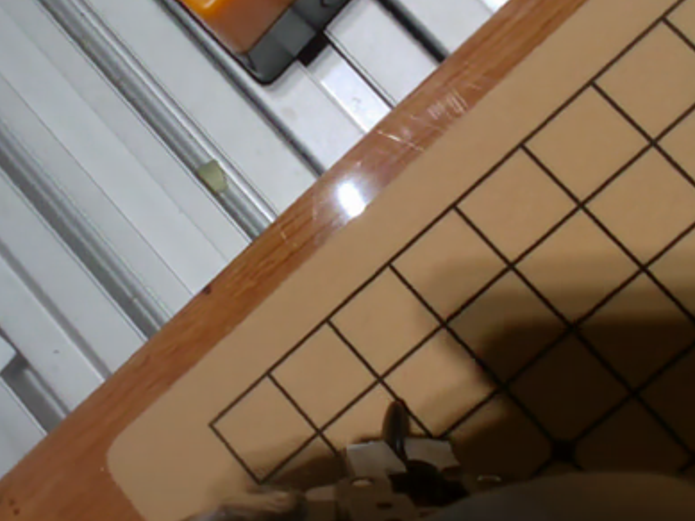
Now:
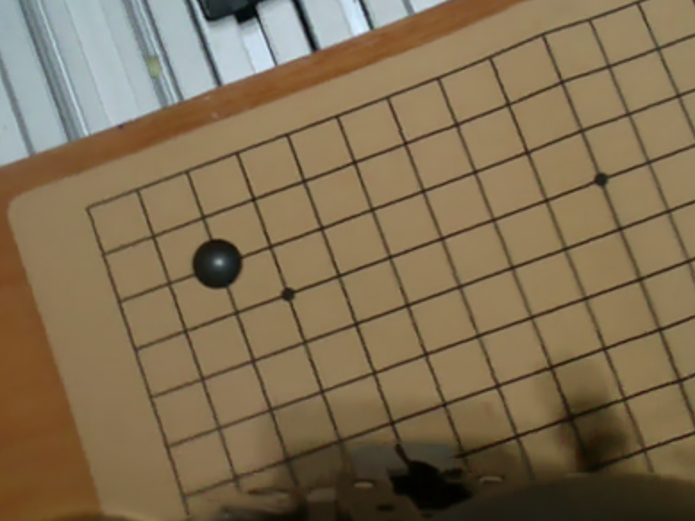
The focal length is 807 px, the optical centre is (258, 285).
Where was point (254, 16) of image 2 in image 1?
[326, 47]
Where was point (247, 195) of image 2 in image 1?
[430, 318]
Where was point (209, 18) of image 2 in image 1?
[263, 81]
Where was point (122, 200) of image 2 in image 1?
[254, 393]
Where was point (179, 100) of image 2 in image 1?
[272, 218]
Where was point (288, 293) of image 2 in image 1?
[556, 443]
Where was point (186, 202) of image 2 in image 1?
[344, 363]
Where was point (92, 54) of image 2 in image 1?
[126, 203]
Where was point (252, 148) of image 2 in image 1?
[408, 246]
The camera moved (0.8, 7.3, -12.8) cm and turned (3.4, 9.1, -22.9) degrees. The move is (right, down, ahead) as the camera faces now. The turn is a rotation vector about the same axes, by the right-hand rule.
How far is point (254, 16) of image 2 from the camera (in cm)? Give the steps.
Match in image 1: (326, 47)
Lens distortion: small
Without the rotation = (326, 47) rotated by (-3.4, -9.1, 22.9) degrees = (277, 118)
Disparity in y = 118 − 16 = 102 px
Pixels from centre = 118 − 285 = -167 px
Depth = (focal length × move down − pixels from centre × move ahead) ÷ disparity = (807 × 7.3 − (-167) × (-12.8)) ÷ 102 = (5891.1 − 2137.6) ÷ 102 = 3753.5 ÷ 102 = 36.8 cm
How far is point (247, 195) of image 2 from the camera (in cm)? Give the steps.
Match in image 1: (430, 318)
Lens distortion: small
Without the rotation = (430, 318) rotated by (-3.4, -9.1, 22.9) degrees = (268, 402)
Disparity in y = 402 − 195 = 207 px
Pixels from centre = 402 − 285 = 117 px
Depth = (focal length × move down − pixels from centre × move ahead) ÷ disparity = (807 × 7.3 − 117 × (-12.8)) ÷ 207 = (5891.1 − (-1497.6)) ÷ 207 = 7388.7 ÷ 207 = 35.7 cm
